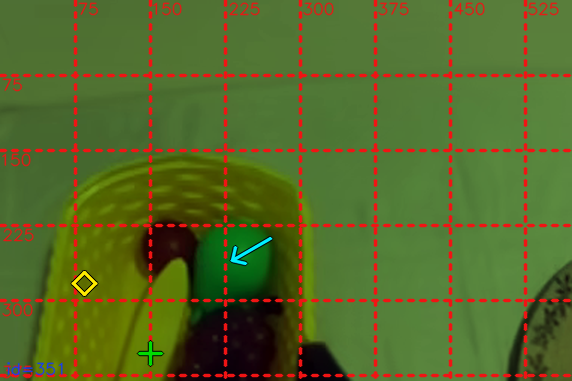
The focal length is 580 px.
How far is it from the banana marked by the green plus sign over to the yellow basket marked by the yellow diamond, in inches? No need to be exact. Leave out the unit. 3
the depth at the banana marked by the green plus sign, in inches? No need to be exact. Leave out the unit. 17
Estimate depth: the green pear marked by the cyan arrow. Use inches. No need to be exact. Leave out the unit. 18
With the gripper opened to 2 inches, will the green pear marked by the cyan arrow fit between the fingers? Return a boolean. false
